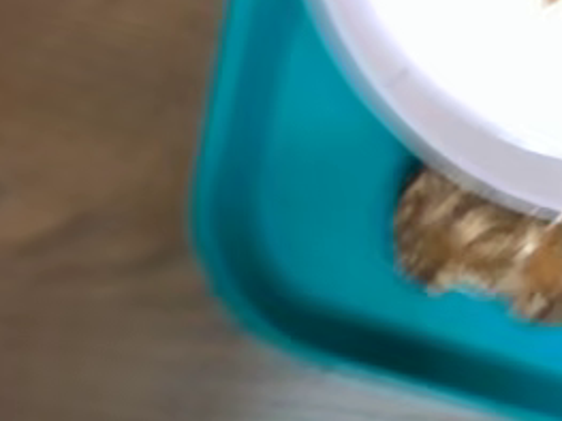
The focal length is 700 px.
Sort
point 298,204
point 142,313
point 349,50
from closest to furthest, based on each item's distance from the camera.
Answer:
point 349,50
point 298,204
point 142,313

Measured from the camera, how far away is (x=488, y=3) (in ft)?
0.629

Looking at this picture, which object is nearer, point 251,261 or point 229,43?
point 229,43

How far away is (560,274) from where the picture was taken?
19.1cm

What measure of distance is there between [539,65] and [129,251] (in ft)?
0.462

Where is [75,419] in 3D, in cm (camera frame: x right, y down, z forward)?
(-7.1, 7.4, 25.8)

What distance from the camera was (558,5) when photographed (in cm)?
18.7

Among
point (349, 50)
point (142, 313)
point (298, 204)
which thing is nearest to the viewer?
point (349, 50)

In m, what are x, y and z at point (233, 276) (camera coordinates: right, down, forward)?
(-0.013, 0.020, 0.218)

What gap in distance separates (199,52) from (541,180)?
10.7cm

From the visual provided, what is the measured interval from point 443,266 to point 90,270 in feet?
0.384

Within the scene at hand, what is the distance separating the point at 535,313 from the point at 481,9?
8.9 cm

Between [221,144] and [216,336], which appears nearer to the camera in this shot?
[221,144]

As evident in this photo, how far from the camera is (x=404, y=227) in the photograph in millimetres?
199

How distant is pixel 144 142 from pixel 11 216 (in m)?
0.052

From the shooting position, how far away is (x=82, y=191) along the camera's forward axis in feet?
0.777

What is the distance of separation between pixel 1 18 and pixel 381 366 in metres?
0.153

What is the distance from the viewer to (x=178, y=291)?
0.238 m

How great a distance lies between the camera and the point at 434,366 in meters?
0.215

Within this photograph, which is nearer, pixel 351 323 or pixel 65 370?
pixel 351 323

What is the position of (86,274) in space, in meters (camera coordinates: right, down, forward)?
(-0.062, 0.022, 0.243)

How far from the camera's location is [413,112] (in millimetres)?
197

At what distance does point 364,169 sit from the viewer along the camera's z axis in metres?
0.212
